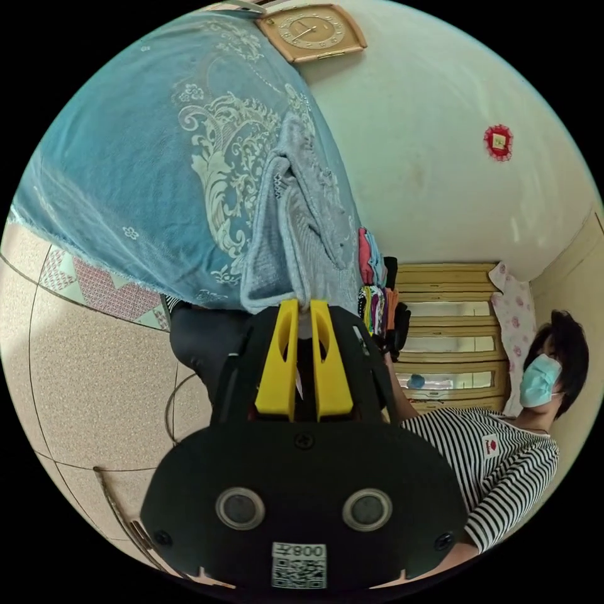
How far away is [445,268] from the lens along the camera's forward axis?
65.62 inches

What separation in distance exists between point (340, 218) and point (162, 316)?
2.784 ft

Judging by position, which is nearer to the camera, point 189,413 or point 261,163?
point 261,163

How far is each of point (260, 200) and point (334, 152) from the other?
84.6 centimetres

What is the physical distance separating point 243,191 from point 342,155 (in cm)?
105.2

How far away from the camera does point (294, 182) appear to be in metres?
0.348

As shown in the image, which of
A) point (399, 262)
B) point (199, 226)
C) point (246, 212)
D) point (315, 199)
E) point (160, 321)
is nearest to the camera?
point (199, 226)

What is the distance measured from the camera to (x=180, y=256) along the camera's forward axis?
0.199 metres

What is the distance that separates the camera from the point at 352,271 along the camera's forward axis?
0.994 meters

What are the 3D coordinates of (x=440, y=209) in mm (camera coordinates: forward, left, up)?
(1073, -1137, 804)

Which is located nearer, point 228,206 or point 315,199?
point 228,206

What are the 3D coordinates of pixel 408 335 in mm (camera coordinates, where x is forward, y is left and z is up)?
(1722, -1141, -322)

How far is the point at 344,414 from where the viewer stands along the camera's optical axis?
2.39 inches

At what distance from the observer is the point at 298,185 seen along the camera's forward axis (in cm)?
37.4

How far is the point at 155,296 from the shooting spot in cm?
53.3

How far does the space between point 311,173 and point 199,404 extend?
1060 mm

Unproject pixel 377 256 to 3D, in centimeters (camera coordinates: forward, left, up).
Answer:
(120.1, -53.2, 36.6)

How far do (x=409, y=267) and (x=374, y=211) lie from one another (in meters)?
0.952

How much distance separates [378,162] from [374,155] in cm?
5.9

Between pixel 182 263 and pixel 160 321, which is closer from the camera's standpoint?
pixel 182 263

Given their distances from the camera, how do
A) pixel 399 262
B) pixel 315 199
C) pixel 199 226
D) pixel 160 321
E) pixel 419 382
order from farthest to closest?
pixel 399 262 > pixel 419 382 > pixel 160 321 > pixel 315 199 > pixel 199 226

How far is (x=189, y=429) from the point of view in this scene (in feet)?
2.016

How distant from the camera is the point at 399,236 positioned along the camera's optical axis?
1.531 metres
